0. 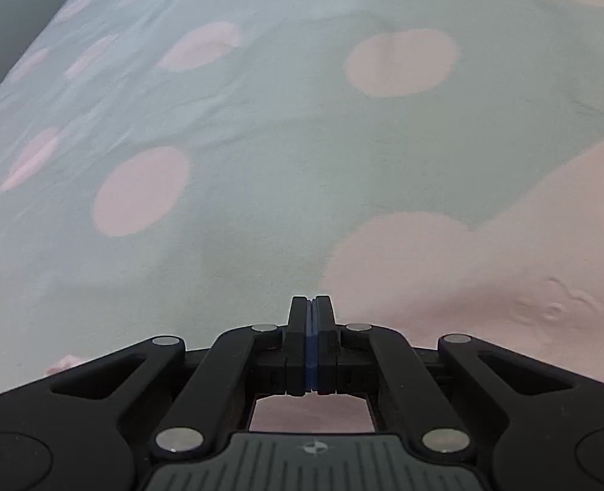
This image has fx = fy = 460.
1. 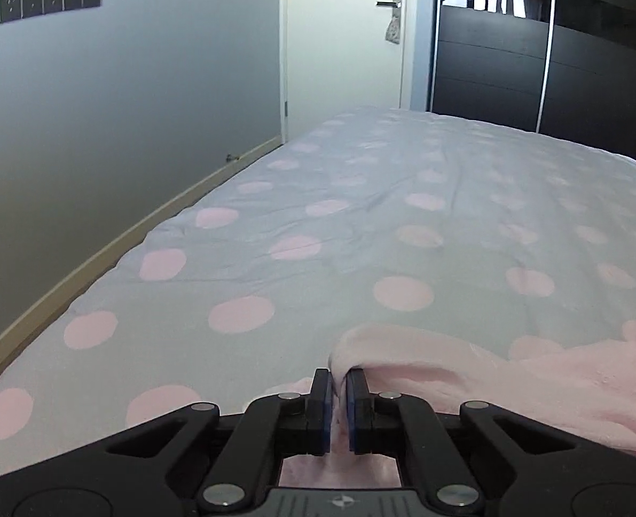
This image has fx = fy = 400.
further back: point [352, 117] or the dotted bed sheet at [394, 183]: Point [352, 117]
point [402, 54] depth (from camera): 2.157 m
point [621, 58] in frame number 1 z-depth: 1.655 m
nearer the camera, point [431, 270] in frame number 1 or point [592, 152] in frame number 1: Point [431, 270] in frame number 1
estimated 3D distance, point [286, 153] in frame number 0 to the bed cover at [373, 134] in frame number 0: 0.053 m
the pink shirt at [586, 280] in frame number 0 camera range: 0.174 m
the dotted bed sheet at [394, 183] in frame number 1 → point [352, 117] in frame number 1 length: 0.665 m
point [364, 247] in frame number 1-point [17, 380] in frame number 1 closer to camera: Point [17, 380] in frame number 1
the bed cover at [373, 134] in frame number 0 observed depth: 0.253 m
